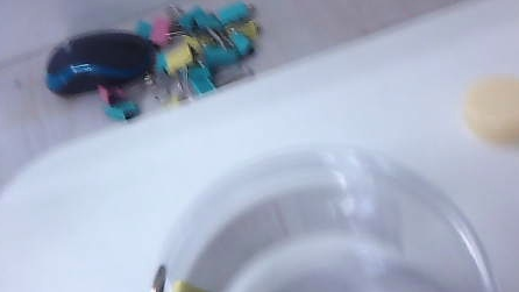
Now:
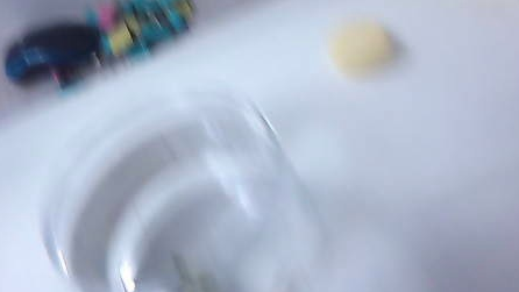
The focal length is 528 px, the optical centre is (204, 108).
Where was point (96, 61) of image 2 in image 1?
[145, 76]
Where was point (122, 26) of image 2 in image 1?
[181, 43]
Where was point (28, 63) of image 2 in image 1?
[73, 74]
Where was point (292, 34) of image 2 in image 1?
[406, 82]
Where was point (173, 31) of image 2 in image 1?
[239, 55]
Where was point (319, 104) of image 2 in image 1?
[454, 174]
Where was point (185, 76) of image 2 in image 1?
[274, 117]
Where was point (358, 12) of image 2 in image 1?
[489, 65]
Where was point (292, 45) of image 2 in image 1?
[408, 96]
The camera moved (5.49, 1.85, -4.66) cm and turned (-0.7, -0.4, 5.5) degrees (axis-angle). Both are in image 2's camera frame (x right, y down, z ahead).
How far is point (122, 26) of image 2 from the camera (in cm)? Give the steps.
Match in image 1: (181, 43)
Lens distortion: small
Corrected for the turn = (181, 43) rotated by (0.7, 0.4, -5.5) degrees = (178, 39)
Parallax in x = 178 - 122 = 56 px
Pixels from centre = 178 - 204 = -26 px
Depth = (focal length · move right - pixels from centre · move ahead) / parallax = (528 · 5.49 - (-26) · (-4.66)) / 56 = (2898.72 - 121.16) / 56 = 2777.56 / 56 = 49.6 cm
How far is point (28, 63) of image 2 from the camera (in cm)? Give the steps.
Match in image 1: (73, 74)
Lens distortion: small
Corrected for the turn = (73, 74) rotated by (0.7, 0.4, -5.5) degrees = (74, 80)
Parallax in x = 74 - 28 = 46 px
Pixels from centre = 74 - 204 = -130 px
Depth = (focal length · move right - pixels from centre · move ahead) / parallax = (528 · 5.49 - (-130) · (-4.66)) / 46 = (2898.72 - 605.8) / 46 = 2292.92 / 46 = 49.8 cm
